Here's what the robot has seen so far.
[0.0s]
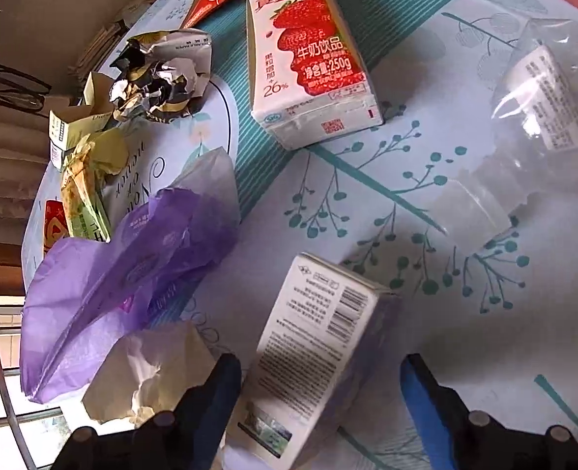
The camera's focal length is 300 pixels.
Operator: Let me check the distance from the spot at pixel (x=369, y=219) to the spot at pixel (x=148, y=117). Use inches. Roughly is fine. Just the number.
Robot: 7
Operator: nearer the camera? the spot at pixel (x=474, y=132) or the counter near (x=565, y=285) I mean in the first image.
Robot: counter near (x=565, y=285)
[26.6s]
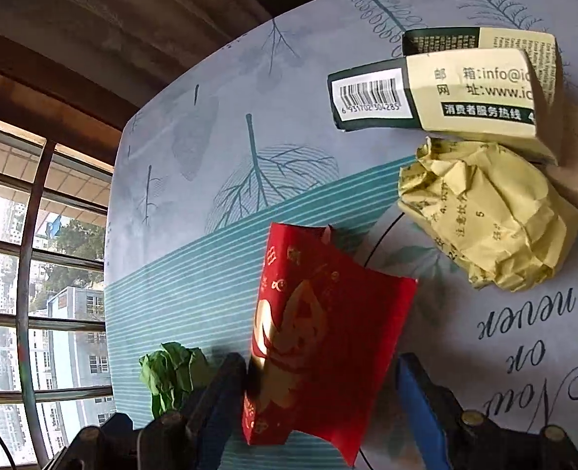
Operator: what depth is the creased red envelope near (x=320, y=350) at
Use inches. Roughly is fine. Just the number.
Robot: 5
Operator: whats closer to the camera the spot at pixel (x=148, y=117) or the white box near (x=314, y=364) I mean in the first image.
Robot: white box near (x=314, y=364)
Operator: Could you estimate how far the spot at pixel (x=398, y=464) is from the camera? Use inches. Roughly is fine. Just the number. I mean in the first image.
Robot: 4
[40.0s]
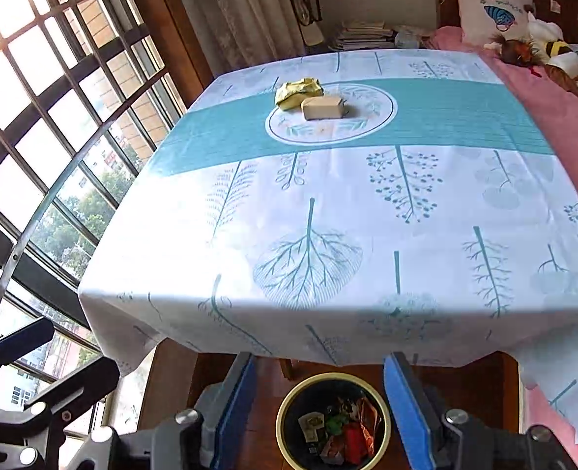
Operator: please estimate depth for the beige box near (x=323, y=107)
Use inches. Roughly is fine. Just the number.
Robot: 16
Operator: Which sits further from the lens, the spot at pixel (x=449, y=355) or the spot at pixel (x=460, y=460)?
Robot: spot at pixel (x=449, y=355)
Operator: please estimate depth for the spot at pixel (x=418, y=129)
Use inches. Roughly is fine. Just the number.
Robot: 14
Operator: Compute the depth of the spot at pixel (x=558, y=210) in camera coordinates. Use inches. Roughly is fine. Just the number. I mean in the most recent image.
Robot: 9
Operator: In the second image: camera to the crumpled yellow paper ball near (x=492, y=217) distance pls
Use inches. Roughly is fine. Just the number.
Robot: 3
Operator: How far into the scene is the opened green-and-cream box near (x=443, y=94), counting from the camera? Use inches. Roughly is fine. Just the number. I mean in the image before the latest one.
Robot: 3
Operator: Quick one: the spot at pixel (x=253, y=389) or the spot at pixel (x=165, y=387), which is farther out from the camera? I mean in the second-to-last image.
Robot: spot at pixel (x=165, y=387)
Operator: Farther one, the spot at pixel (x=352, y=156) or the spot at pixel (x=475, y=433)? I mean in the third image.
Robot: spot at pixel (x=352, y=156)
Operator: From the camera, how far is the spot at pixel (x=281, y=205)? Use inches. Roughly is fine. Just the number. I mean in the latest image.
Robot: 13
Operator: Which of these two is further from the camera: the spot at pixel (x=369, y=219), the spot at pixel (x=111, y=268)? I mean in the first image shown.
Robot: spot at pixel (x=369, y=219)
